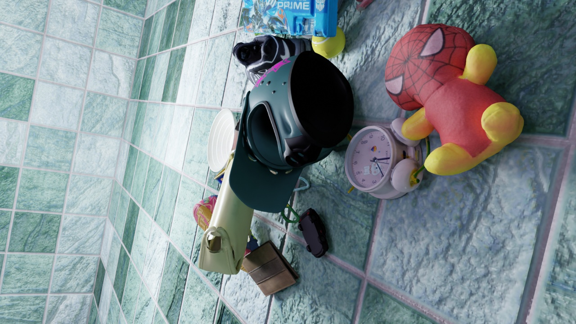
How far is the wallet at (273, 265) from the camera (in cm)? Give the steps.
Edges: (254, 250), (284, 288)
Physical span: about 10.2 cm
Apparent span = sqrt((284 - 254)^2 + (288 - 250)^2) = 48 px
Focal length: about 410 px
Depth = focal length * physical span / apparent span = 410 * 10.2 / 48 = 87.1 cm
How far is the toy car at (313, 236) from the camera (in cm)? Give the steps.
Edges: (305, 211), (323, 255)
Physical span: about 9.0 cm
Apparent span = sqrt((323 - 305)^2 + (255 - 211)^2) = 48 px
Depth = focal length * physical span / apparent span = 410 * 9.0 / 48 = 76.9 cm
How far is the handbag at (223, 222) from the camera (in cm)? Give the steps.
Edges: (233, 153), (202, 270)
Physical span: about 24.2 cm
Apparent span = sqrt((233 - 202)^2 + (270 - 153)^2) = 121 px
Depth = focal length * physical span / apparent span = 410 * 24.2 / 121 = 82.0 cm
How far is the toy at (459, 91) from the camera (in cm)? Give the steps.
Edges: (417, 25), (476, 165)
Physical span: about 19.8 cm
Apparent span = sqrt((476 - 417)^2 + (165 - 25)^2) = 152 px
Depth = focal length * physical span / apparent span = 410 * 19.8 / 152 = 53.4 cm
